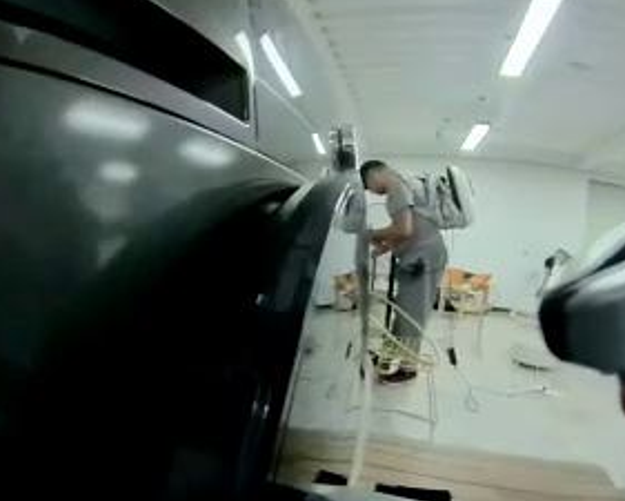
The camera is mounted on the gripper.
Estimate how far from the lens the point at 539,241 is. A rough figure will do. 5.5 m
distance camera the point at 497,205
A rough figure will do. 5.8 m
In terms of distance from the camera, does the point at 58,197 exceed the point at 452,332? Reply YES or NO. NO
